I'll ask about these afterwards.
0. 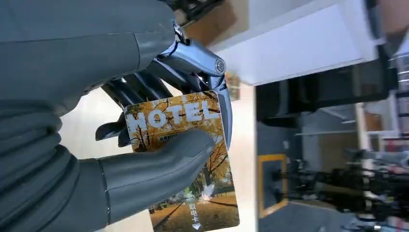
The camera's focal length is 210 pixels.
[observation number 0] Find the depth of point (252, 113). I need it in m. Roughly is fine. Somewhere near 0.43 meters.
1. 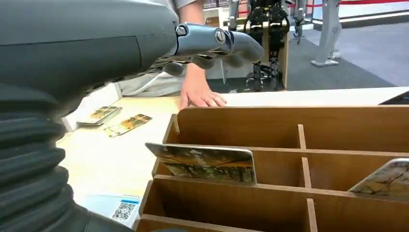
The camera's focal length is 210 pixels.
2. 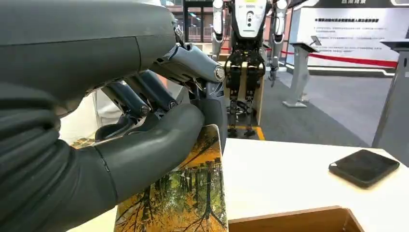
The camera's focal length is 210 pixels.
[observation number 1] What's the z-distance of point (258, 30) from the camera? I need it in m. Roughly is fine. 1.54 meters, roughly.
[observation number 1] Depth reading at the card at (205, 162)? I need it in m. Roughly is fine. Its depth is about 0.09 meters.
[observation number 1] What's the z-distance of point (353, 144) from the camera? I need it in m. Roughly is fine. Point (353, 144) sits about 0.12 meters away.
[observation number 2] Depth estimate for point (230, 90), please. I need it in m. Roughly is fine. It's roughly 1.83 meters from the lens.
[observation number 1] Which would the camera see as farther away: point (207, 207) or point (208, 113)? Point (208, 113) is farther.
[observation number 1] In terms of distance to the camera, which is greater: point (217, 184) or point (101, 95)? The more distant is point (101, 95).
